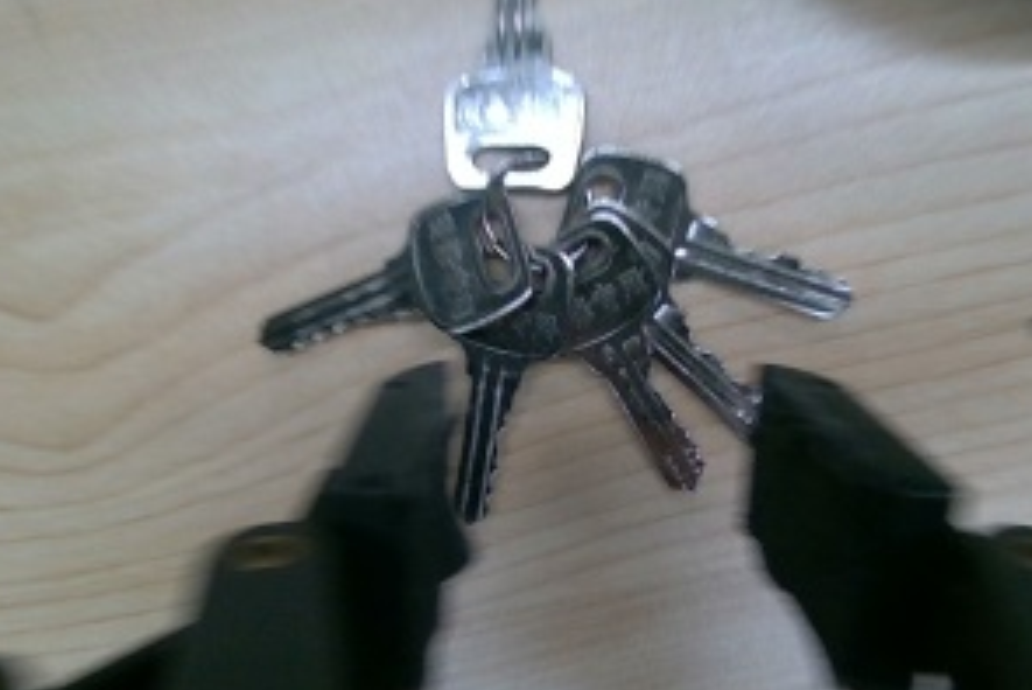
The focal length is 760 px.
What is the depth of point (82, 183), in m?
0.137
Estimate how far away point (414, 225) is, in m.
0.132
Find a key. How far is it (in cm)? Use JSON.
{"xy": [516, 103], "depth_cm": 12.9}
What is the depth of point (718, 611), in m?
0.143
